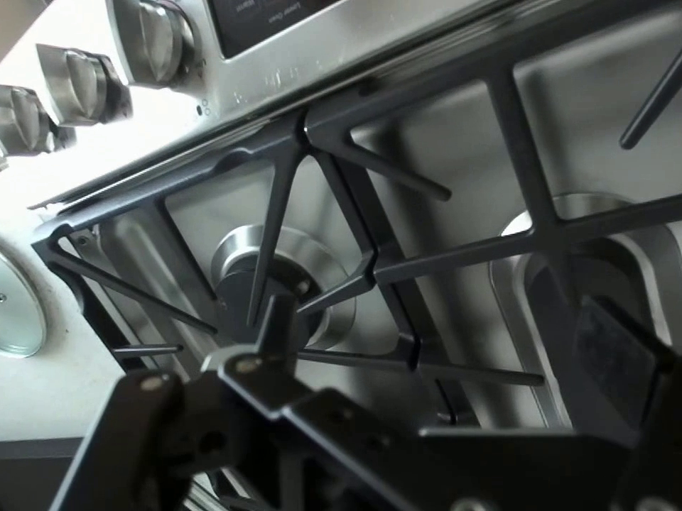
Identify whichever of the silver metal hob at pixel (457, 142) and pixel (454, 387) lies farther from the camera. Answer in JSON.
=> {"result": "pixel (454, 387)"}
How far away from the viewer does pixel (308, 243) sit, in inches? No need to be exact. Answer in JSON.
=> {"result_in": 17}
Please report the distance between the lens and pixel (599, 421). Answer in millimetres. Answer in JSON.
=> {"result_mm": 370}
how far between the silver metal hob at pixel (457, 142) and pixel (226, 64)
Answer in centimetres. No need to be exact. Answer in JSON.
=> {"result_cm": 14}
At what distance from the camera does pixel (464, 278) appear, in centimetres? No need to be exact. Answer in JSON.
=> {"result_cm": 40}
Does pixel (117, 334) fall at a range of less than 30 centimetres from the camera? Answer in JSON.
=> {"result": false}
